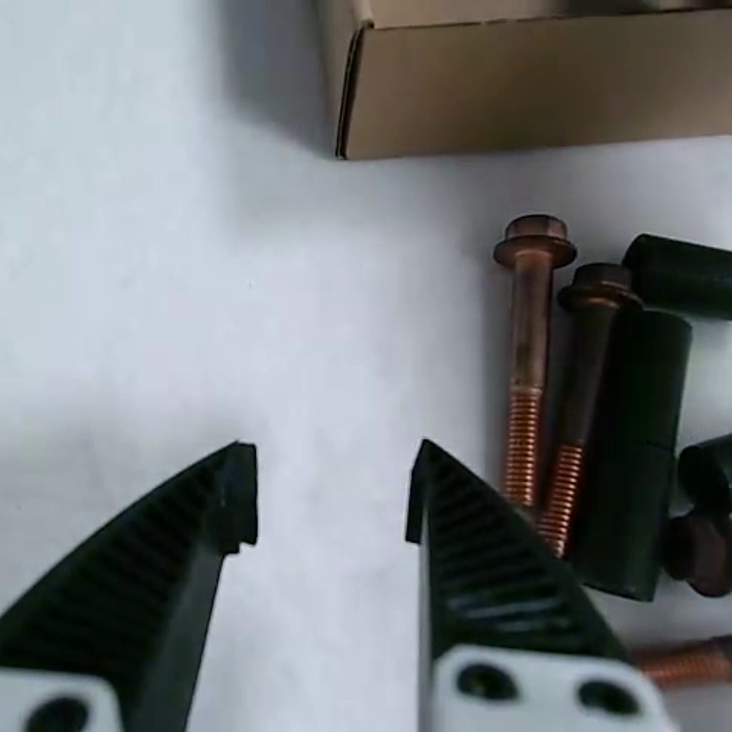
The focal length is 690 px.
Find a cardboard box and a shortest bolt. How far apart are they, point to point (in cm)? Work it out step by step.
Cardboard box: pixel (427, 75), depth ≈ 17.4 cm
Shortest bolt: pixel (708, 552), depth ≈ 15.6 cm
Gap in the image plane ≈ 13.0 cm
Depth gap = 17.4 − 15.6 = 1.8 cm
Distance = √(gap in the image plane² + depth gap²) = √(13.0² + 1.8²) = 13.1 cm
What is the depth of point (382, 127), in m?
0.19
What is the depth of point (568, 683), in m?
0.08
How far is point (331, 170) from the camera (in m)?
0.21
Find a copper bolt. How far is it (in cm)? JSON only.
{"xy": [536, 247], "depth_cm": 18.2}
